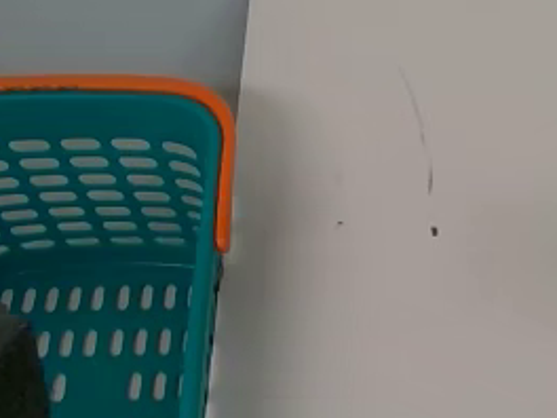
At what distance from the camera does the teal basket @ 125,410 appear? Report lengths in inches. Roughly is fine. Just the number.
24
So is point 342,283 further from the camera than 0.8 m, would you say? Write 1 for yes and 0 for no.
0
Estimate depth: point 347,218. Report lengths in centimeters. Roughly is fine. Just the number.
51
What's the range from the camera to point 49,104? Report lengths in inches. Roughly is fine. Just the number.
21
